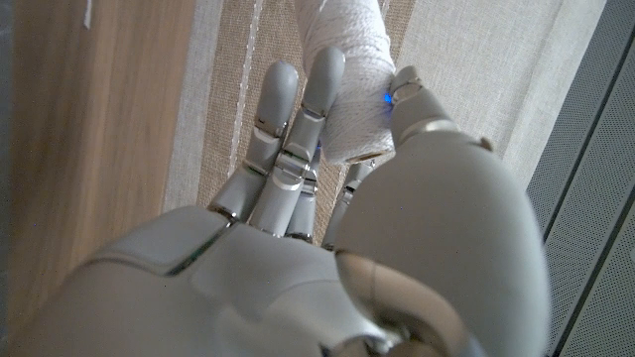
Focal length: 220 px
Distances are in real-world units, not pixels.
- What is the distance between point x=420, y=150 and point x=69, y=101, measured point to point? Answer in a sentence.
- The vector from point x=420, y=150 to point x=69, y=101 has a length of 259 millimeters.
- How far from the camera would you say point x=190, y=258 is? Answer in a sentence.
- The picture puts point x=190, y=258 at a depth of 61 millimeters.
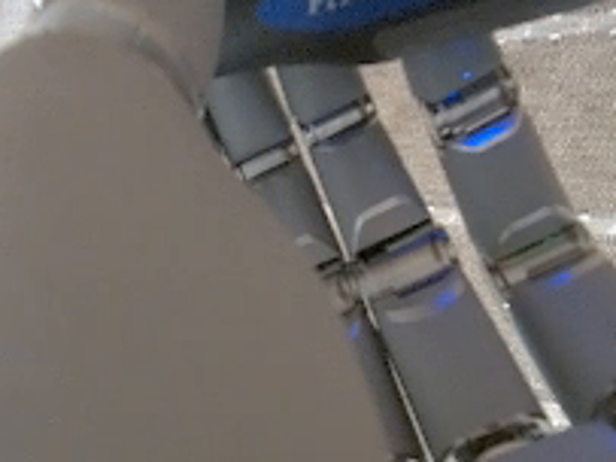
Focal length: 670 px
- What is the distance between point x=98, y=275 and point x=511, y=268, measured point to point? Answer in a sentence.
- The vector from point x=98, y=275 to point x=511, y=268 has a length of 82 millimeters.
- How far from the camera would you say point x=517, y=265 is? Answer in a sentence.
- The picture puts point x=517, y=265 at a depth of 119 millimeters.
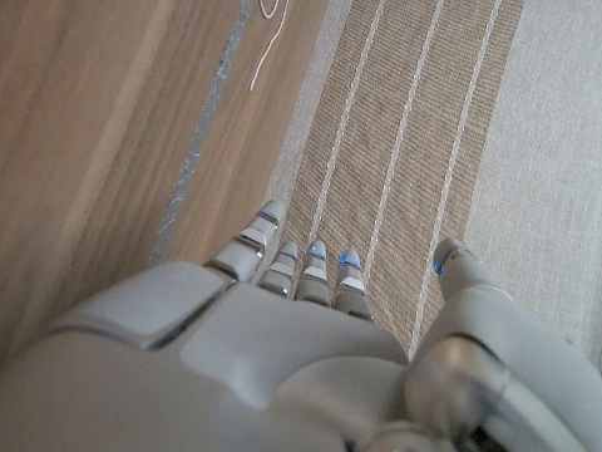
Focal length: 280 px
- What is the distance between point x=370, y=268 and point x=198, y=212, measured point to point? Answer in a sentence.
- The vector from point x=370, y=268 to point x=198, y=212 has a length of 294 millimeters.
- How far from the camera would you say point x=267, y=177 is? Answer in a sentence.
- The picture puts point x=267, y=177 at a depth of 481 millimeters.
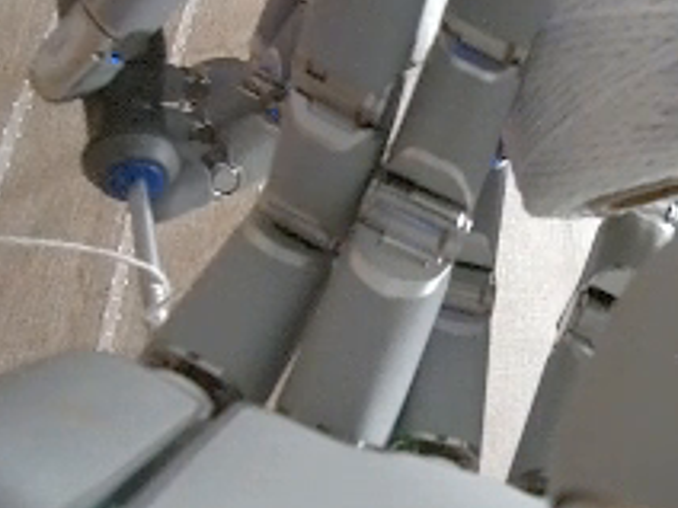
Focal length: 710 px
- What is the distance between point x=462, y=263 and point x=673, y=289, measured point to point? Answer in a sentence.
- The vector from point x=462, y=263 to point x=673, y=289 has a length of 67 millimeters.
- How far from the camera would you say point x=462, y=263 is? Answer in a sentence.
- The picture puts point x=462, y=263 at a depth of 124 millimeters.
